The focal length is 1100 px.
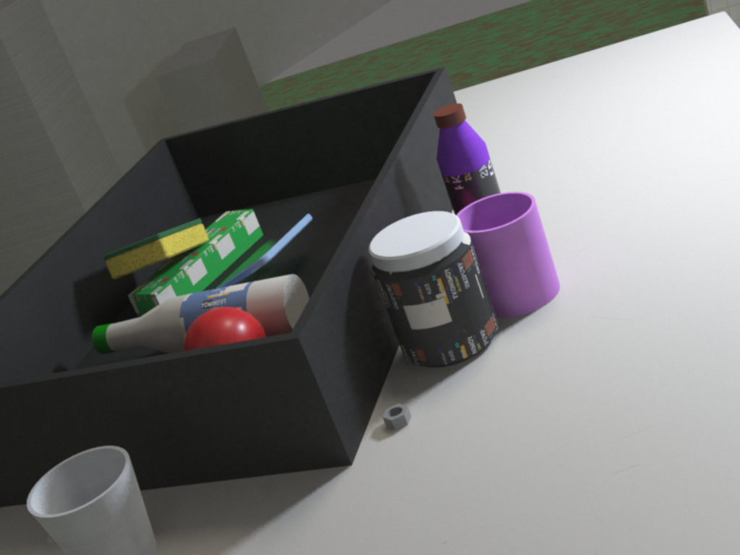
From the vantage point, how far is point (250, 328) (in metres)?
0.987

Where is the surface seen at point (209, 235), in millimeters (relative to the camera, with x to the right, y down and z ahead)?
(-191, -49, 1300)

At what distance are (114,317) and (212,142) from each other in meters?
0.286

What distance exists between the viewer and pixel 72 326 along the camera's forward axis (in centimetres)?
119.3

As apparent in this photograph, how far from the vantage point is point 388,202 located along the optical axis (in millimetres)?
1037

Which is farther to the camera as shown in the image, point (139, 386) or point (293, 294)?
point (293, 294)

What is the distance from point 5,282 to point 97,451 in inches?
83.99

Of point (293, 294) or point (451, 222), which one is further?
point (293, 294)

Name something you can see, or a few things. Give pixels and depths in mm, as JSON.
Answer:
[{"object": "nut", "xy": [397, 416], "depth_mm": 876}, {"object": "jar", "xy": [433, 289], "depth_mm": 899}]

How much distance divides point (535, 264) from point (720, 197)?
218mm

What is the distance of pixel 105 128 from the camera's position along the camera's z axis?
4.883 m

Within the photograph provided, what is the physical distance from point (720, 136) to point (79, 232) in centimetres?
71.0

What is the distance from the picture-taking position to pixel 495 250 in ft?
3.105

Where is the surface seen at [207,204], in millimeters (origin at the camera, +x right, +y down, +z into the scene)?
(-218, -98, 1474)

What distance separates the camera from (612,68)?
1.476 m

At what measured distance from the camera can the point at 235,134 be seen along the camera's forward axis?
4.627ft

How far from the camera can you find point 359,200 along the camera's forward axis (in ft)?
4.415

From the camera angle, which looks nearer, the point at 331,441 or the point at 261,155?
the point at 331,441
